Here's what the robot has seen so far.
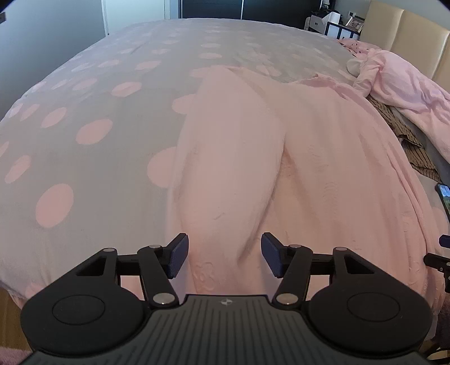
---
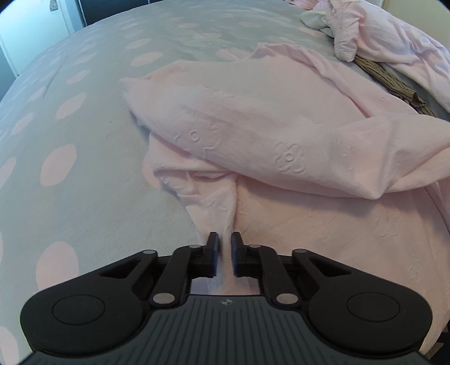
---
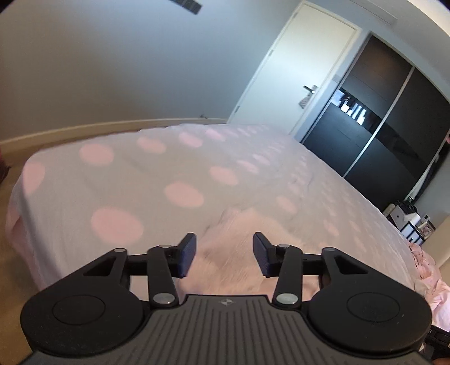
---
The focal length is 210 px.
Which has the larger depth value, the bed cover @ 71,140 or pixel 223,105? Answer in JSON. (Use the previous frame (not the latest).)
{"estimate": "bed cover @ 71,140"}
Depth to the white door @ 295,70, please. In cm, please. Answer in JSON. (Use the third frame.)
{"estimate_cm": 218.1}
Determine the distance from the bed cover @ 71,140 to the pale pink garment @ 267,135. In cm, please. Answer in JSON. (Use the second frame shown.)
{"estimate_cm": 27.0}
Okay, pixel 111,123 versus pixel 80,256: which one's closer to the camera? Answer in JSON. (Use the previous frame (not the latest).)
{"estimate": "pixel 80,256"}
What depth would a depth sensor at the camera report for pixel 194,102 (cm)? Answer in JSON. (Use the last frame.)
{"estimate_cm": 191.7}
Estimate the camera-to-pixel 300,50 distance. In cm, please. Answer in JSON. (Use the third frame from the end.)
{"estimate_cm": 67.2}
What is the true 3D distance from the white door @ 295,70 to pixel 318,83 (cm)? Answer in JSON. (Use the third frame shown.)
{"estimate_cm": 33.1}
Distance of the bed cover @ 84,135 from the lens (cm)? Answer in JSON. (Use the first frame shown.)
{"estimate_cm": 28.5}
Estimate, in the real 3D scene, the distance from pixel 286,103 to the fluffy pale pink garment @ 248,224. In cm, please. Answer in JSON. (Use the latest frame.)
{"estimate_cm": 237.5}
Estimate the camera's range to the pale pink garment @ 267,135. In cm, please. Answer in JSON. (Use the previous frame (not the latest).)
{"estimate_cm": 16.1}
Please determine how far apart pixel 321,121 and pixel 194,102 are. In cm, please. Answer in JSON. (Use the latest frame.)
{"estimate_cm": 146.1}
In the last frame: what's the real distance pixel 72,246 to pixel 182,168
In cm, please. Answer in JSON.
{"estimate_cm": 27.7}
